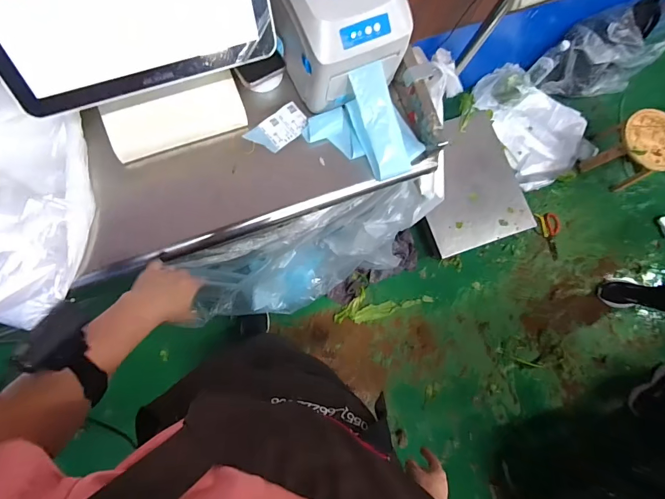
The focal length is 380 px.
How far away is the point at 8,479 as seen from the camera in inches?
7.88

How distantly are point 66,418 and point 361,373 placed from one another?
1122mm

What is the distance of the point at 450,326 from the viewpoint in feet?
4.662

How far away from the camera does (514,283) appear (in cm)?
151.9

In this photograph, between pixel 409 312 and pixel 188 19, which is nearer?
pixel 188 19

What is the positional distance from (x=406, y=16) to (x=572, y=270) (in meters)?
1.316

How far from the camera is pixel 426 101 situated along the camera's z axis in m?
0.656

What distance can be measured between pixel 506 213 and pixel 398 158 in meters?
0.900

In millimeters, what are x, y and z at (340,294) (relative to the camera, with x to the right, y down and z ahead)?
(25, 161, 1377)

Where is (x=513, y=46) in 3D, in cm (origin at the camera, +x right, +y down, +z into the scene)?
(67.9, -76.7, 148.1)

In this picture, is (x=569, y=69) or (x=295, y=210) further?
(x=569, y=69)

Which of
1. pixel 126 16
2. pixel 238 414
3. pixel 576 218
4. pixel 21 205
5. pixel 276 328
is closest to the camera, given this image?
pixel 238 414

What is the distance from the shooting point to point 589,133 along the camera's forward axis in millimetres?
1665

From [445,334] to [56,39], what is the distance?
53.20 inches

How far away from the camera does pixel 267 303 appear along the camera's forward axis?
100.3cm

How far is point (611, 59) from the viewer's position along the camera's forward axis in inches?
56.78

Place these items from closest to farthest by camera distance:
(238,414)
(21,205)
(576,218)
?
(238,414) < (21,205) < (576,218)

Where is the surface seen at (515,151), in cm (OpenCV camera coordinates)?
(73.9, -39.9, 159.2)

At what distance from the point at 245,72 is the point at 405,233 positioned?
90.7 centimetres

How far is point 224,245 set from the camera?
0.672 meters

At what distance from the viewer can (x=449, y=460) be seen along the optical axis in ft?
4.420

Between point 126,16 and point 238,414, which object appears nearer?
point 238,414

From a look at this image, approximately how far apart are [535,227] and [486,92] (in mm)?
561
